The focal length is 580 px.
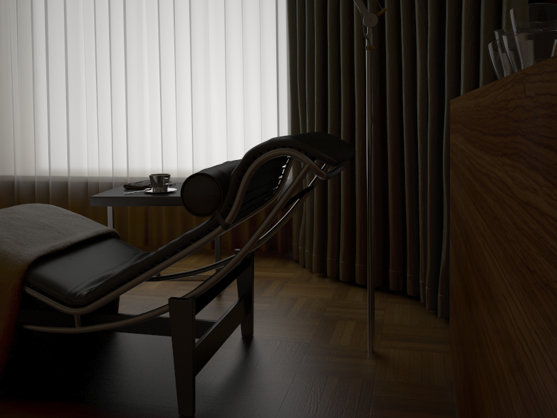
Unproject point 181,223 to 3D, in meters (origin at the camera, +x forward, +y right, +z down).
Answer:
(3.64, -0.60, 0.09)

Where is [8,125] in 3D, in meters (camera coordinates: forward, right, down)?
(3.86, -1.83, -0.56)

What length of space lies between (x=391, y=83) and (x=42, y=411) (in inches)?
74.4

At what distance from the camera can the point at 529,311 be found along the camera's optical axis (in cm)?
53

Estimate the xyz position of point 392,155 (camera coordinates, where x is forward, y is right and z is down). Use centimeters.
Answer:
(268, 53, -25)

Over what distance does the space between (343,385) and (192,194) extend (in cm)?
79

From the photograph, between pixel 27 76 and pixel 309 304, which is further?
pixel 27 76

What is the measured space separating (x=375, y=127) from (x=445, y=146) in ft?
1.57

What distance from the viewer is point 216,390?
6.15ft

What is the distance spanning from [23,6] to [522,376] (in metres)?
3.95

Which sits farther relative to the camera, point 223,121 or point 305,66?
point 223,121

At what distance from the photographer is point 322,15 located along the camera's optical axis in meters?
2.92

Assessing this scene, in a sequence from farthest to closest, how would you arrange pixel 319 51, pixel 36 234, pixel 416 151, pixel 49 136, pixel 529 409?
pixel 49 136
pixel 319 51
pixel 416 151
pixel 36 234
pixel 529 409

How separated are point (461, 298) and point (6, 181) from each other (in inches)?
136

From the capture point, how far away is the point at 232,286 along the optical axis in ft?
9.76

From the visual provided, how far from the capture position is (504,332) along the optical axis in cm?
69

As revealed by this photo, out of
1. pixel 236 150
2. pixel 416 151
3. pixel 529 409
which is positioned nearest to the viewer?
pixel 529 409

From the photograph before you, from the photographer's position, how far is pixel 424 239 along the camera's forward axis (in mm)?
2564

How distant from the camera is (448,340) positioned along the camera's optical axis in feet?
7.37

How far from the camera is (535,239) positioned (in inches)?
19.6

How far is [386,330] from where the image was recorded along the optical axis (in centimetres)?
235

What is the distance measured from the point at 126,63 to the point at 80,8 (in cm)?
50

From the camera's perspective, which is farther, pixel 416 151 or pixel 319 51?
pixel 319 51
